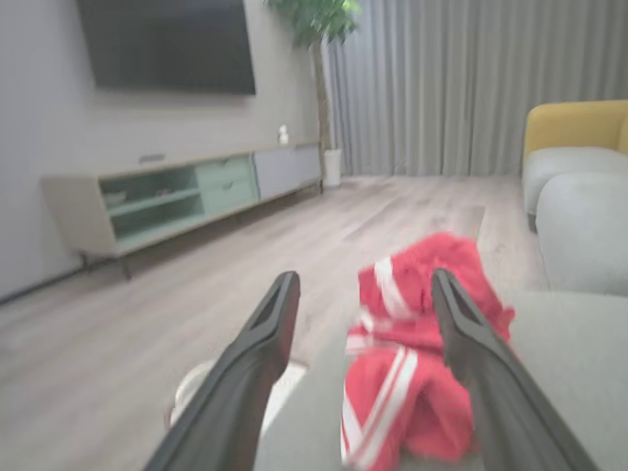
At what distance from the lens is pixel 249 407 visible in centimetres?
6.6

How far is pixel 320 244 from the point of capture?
1926 mm

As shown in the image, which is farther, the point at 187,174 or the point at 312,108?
the point at 312,108

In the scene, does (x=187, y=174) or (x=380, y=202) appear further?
(x=380, y=202)

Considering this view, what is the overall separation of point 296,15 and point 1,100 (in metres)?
2.381

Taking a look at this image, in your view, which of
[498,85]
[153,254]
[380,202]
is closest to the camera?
[153,254]

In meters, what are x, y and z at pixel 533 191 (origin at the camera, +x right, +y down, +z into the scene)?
(1.165, -0.239, 1.663)

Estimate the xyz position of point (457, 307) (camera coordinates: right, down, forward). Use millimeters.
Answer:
(37, 19, 82)

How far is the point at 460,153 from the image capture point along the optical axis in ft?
11.675

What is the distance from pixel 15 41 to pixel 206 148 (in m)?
1.115

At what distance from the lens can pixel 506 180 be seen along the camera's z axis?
3.107 m

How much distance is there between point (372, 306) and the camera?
33.2cm

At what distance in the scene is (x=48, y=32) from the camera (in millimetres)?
1681

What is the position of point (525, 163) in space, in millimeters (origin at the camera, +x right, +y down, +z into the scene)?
(1630, -567, 2427)

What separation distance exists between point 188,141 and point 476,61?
9.191 ft

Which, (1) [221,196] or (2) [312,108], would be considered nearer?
(1) [221,196]

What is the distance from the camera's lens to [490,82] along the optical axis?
3.221 meters

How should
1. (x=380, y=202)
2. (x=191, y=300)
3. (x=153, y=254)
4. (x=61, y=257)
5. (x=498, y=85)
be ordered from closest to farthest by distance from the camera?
(x=191, y=300), (x=61, y=257), (x=153, y=254), (x=380, y=202), (x=498, y=85)

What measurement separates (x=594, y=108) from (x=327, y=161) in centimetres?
228.8

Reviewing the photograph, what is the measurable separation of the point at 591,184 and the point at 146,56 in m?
2.262

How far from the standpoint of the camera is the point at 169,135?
228.2 cm

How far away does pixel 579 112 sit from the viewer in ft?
7.349

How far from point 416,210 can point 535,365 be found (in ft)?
7.160
